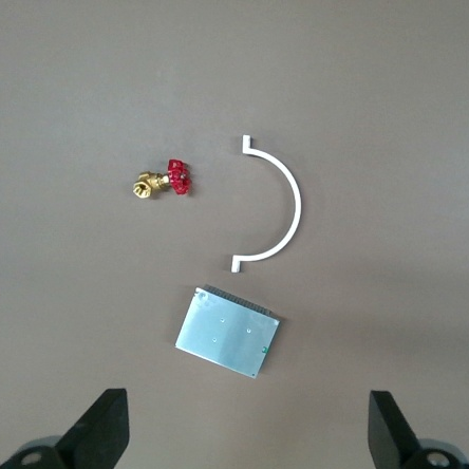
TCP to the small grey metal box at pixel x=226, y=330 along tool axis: 43.1 centimetres.
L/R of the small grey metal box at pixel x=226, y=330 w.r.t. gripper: Left.
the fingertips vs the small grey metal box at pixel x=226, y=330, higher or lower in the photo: Lower.
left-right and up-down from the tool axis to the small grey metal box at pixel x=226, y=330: 6.0 centimetres to the left, 8.1 centimetres down.
